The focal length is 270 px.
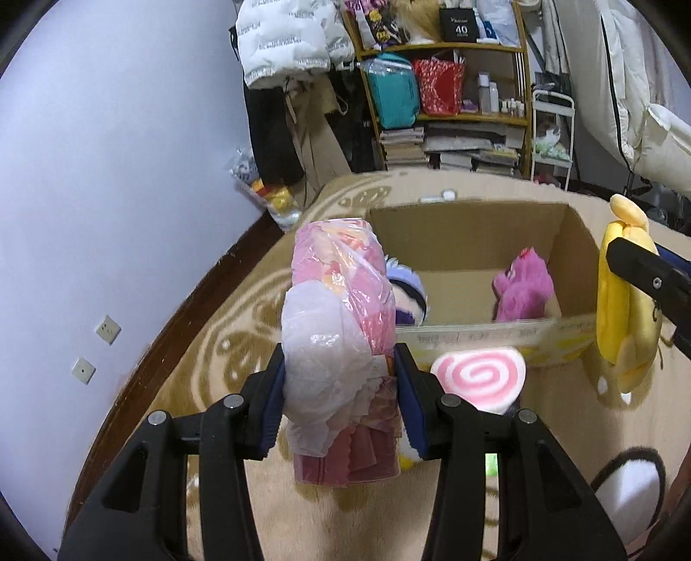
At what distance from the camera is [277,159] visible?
1.01 meters

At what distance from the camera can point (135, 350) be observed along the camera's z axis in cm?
82.8

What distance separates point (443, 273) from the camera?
1.075 feet

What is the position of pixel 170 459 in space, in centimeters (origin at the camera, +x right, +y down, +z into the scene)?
(-4.8, 5.0, 5.0)

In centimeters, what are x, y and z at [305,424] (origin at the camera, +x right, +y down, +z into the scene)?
(-1.4, 5.5, 9.2)

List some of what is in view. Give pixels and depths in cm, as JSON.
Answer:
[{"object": "pink-and-white swirl cushion", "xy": [480, 375], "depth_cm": 17.7}, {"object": "cardboard box", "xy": [475, 241], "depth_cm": 28.1}, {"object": "magenta plush", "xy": [523, 289], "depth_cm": 23.5}]

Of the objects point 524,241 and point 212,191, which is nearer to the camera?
point 524,241

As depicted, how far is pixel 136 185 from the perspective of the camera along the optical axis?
0.73 meters

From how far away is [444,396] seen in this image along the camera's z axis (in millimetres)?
75

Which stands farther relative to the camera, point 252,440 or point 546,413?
point 546,413

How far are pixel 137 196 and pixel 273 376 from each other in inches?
41.51

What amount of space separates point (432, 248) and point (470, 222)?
59 millimetres

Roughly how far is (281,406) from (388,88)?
1107 mm

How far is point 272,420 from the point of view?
0.08m

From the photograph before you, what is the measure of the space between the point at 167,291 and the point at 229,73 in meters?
1.05

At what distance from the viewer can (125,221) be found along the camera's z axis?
0.73 m

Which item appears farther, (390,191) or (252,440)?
(390,191)

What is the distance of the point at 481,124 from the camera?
2.906 feet
